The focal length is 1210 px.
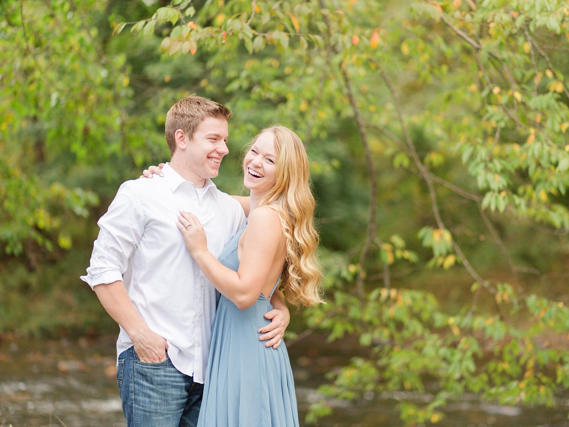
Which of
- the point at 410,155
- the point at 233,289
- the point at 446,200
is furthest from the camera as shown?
the point at 446,200

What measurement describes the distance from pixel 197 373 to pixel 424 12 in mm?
3264

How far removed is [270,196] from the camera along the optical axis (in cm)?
556

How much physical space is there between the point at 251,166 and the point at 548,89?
4205 mm

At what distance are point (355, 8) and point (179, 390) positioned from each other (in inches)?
320

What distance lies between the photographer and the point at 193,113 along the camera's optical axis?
540 cm

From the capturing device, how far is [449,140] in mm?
15154

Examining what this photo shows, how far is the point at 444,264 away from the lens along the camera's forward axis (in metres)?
9.75

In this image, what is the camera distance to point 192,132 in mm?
5398

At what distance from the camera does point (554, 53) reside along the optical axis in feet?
46.5

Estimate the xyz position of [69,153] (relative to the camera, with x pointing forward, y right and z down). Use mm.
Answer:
(22082, -3927, -1090)

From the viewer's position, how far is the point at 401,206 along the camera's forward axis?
99.2 feet

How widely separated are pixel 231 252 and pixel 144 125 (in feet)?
24.4

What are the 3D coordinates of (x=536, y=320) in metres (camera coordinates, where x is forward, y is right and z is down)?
(9.40, 1.97, 0.84)

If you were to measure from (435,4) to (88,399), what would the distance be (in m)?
9.71

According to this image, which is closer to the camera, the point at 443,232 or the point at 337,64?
the point at 443,232

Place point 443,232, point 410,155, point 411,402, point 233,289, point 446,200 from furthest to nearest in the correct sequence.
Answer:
1. point 446,200
2. point 411,402
3. point 410,155
4. point 443,232
5. point 233,289

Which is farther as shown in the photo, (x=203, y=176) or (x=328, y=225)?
(x=328, y=225)

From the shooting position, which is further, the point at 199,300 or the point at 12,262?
the point at 12,262

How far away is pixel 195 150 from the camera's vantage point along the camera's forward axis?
17.7ft

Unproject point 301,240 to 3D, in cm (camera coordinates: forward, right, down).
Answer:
(547, 8, 12)

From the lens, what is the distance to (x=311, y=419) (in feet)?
36.6

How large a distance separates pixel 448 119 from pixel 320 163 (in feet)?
5.04
